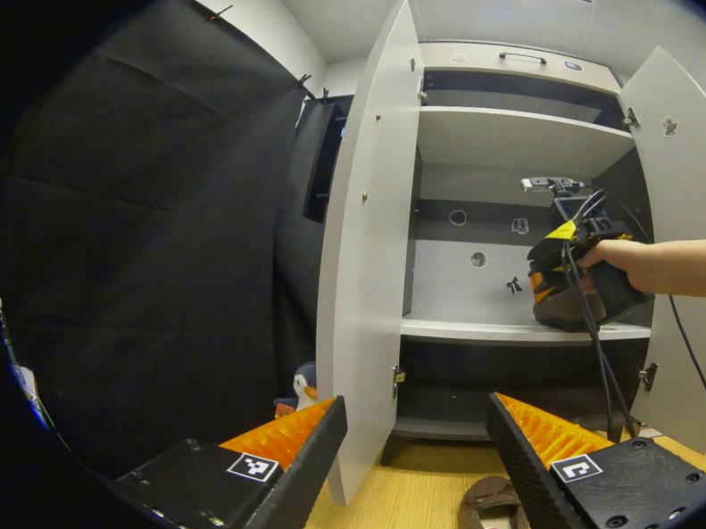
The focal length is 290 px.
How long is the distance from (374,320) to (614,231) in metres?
0.310

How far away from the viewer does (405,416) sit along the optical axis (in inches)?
17.55

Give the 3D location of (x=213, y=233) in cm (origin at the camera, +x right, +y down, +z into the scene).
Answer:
(-42.3, -10.5, 77.8)

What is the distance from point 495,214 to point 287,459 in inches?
27.70

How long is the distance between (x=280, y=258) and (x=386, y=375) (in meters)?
0.746

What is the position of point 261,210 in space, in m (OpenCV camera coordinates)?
(-0.330, -0.211, 0.965)

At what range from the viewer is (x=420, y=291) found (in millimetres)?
695

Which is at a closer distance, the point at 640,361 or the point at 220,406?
the point at 640,361

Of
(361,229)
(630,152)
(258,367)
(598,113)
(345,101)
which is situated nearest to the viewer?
(361,229)

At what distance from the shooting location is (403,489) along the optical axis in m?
0.328

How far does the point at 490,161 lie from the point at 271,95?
0.890m

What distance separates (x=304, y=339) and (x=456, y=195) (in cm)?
71.5

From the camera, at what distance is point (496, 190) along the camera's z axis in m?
0.631

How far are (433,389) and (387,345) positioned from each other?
344 mm

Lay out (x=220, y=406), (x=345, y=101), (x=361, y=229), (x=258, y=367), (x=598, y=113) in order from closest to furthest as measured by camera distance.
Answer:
(x=361, y=229) < (x=598, y=113) < (x=220, y=406) < (x=258, y=367) < (x=345, y=101)

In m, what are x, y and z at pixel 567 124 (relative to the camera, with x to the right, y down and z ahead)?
(0.385, -0.323, 0.370)

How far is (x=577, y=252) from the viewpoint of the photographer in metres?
0.263

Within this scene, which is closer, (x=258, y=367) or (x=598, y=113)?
(x=598, y=113)

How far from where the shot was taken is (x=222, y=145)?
0.769 m

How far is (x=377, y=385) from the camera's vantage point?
0.296 meters

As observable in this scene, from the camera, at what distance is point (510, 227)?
61.8cm

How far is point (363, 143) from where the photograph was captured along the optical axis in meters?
0.225

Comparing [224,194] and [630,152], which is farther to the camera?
[224,194]
